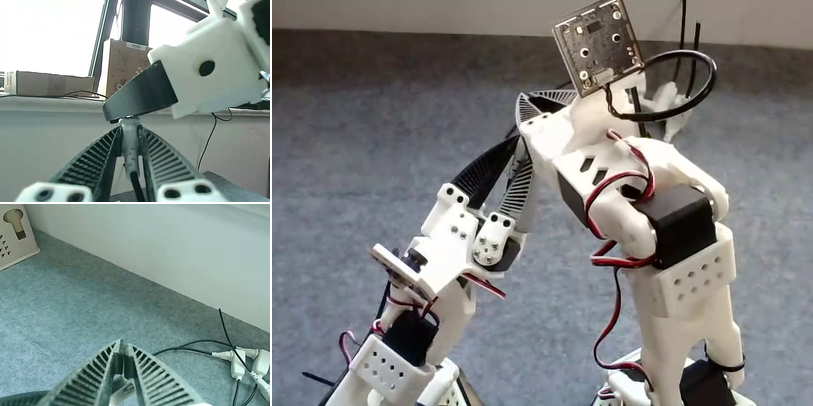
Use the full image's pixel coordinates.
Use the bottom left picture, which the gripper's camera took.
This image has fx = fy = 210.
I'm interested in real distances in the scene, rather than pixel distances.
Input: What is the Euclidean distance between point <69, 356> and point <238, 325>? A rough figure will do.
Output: Estimated: 37 centimeters.
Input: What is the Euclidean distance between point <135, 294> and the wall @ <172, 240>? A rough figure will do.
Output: Estimated: 16 centimeters.
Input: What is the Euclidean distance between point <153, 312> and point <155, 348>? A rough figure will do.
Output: Estimated: 9 centimeters.
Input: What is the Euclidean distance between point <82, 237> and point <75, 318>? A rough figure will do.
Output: Estimated: 28 centimeters.
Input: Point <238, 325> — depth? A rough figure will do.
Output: I'd say 48 centimeters.
